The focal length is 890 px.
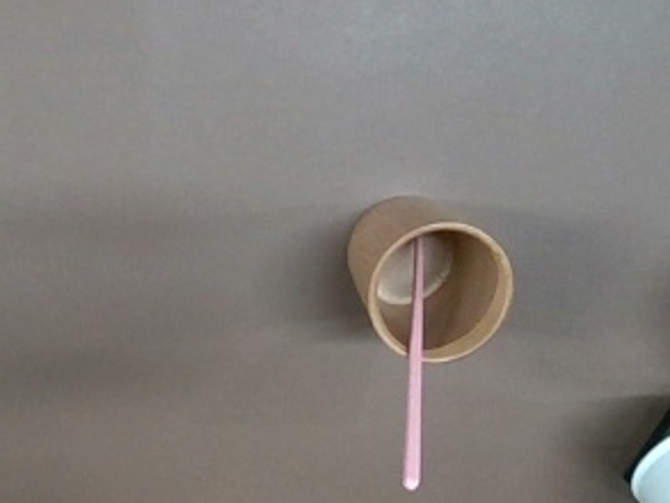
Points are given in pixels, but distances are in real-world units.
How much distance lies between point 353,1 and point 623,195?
0.226 meters

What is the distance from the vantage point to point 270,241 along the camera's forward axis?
0.618 m

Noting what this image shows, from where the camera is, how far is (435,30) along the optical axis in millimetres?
599

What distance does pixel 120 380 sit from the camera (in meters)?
0.629

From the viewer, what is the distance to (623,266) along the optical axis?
0.641 metres

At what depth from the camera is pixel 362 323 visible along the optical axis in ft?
2.086

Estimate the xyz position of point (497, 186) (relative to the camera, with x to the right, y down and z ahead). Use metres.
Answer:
(0.109, -0.043, 0.623)

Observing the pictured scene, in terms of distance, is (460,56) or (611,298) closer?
(460,56)

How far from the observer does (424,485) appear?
664mm

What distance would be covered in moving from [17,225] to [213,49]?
0.598ft

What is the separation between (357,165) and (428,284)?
9.5 centimetres

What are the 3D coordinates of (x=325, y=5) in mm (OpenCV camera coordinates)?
(-7, -159, 590)

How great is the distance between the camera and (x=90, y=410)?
0.632 m

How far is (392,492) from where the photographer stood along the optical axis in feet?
2.176

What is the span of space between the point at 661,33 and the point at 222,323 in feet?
1.145

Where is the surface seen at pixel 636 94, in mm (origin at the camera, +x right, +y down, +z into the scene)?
(197, -102, 618)

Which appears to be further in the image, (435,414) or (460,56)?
(435,414)

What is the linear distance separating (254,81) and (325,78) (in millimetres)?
47

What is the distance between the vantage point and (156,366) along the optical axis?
2.066 ft

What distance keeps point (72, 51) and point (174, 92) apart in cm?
7.3
